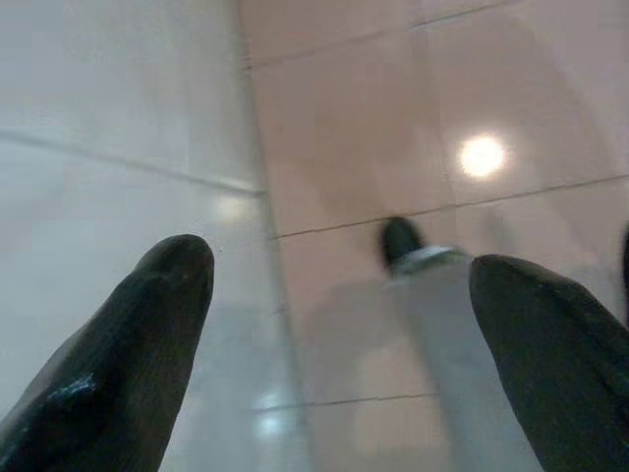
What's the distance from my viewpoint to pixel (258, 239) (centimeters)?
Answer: Approximately 63.5 centimeters.
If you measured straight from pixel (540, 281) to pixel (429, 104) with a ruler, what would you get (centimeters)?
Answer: Approximately 57.8 centimeters.
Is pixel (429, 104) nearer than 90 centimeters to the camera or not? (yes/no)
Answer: Yes.
